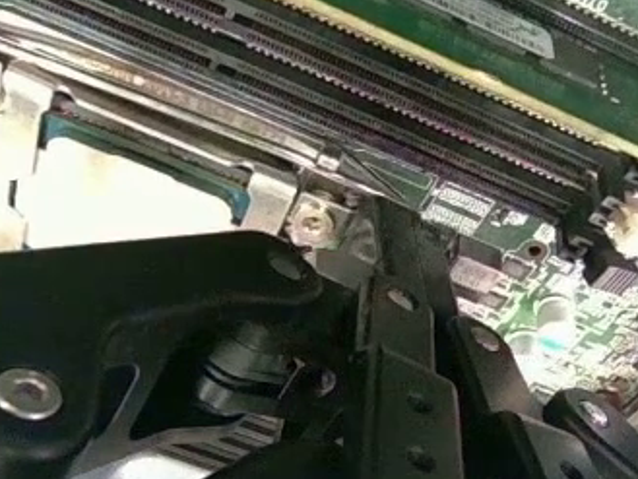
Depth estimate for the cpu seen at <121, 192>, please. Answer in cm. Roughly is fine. Roughly 16 centimeters
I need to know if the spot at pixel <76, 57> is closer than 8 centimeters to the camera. No
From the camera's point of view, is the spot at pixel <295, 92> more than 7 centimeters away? Yes
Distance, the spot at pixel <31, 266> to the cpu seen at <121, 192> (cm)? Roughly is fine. Roughly 7 centimeters
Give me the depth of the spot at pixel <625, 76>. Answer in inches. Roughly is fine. Roughly 5 inches
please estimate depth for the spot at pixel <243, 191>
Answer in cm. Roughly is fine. Roughly 16 centimeters
